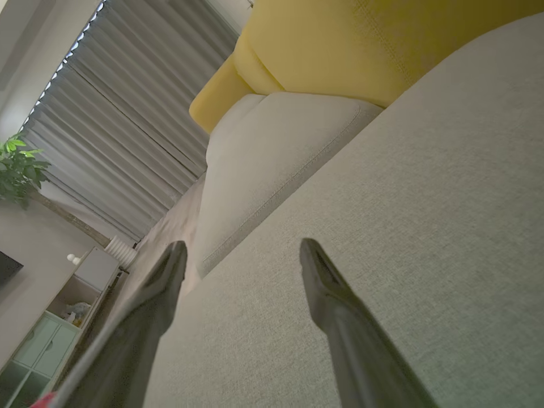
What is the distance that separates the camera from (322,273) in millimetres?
89

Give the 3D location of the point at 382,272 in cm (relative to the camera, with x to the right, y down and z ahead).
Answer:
(8.2, 5.1, 21.5)

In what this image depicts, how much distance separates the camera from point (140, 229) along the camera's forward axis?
12.498ft

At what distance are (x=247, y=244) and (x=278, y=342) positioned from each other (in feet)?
0.674

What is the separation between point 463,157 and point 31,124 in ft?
14.174

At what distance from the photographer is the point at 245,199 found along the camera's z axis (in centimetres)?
64.9

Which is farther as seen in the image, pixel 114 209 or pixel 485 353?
pixel 114 209

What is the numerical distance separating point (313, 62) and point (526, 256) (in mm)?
745

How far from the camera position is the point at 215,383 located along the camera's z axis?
0.805ft

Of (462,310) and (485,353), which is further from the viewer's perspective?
(462,310)

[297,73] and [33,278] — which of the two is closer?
[297,73]

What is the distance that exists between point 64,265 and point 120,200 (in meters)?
1.197

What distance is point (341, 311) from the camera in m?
0.075

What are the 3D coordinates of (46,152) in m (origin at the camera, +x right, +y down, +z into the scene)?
(-2.846, -0.664, 3.258)

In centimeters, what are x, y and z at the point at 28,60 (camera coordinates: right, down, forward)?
(-258.3, -154.3, 274.3)

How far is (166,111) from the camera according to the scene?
3.377 m

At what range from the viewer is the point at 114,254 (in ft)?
9.916

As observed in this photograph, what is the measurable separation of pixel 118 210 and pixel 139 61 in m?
1.898

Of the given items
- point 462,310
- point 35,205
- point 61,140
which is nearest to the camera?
point 462,310

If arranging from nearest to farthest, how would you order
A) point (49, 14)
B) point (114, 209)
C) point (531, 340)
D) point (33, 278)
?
1. point (531, 340)
2. point (33, 278)
3. point (49, 14)
4. point (114, 209)

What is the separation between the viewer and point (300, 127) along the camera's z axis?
69.6 cm

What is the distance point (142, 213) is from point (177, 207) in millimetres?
696

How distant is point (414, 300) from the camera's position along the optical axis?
7.30 inches
